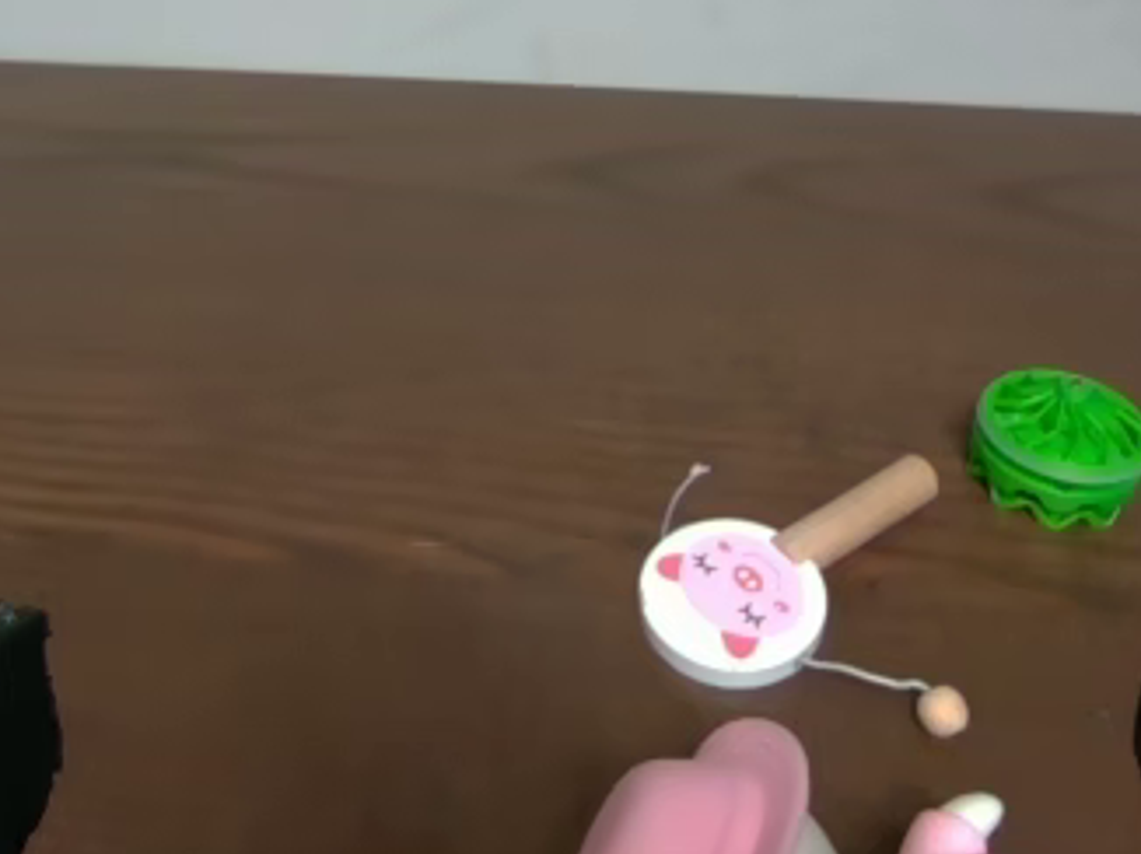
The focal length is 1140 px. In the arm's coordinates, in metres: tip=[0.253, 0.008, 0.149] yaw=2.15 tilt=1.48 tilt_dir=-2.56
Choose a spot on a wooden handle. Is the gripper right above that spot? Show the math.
Wooden handle: at (866, 509)
Spot straight below the gripper: below the picture
Offset right in the picture ≈ 0.086 m
Offset up in the picture ≈ 0.181 m
Picture right, in the arm's axes = (cos(yaw), sin(yaw)) = (cos(2.15), sin(2.15)) = (-0.547, 0.837)
Picture up, in the arm's axes = (-sin(yaw), cos(yaw)) = (-0.837, -0.547)
Move = offset right × picture right + offset up × picture up = 0.086 × (-0.547, 0.837) + 0.181 × (-0.837, -0.547) = (-0.199, -0.027) m
New position = tip + move = (0.253, 0.008) + (-0.199, -0.027) = (0.054, -0.019) m
Length of the move = √((-0.199)² + (-0.027)²) = 0.201 m
Lined up (within 0.02 m)? 0.201 ≥ 0.02, so no
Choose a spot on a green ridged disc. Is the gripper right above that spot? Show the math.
Green ridged disc: at (1062, 442)
Spot straight below the gripper: below the picture
Offset right in the picture ≈ 0.147 m
Offset up in the picture ≈ 0.200 m
Picture right, in the arm's axes = (cos(yaw), sin(yaw)) = (cos(2.15), sin(2.15)) = (-0.547, 0.837)
Picture up, in the arm's axes = (-sin(yaw), cos(yaw)) = (-0.837, -0.547)
Move = offset right × picture right + offset up × picture up = 0.147 × (-0.547, 0.837) + 0.200 × (-0.837, -0.547) = (-0.248, 0.014) m
New position = tip + move = (0.253, 0.008) + (-0.248, 0.014) = (0.005, 0.022) m
Length of the move = √((-0.248)² + 0.014²) = 0.248 m
Lined up (within 0.02 m)? 0.248 ≥ 0.02, so no
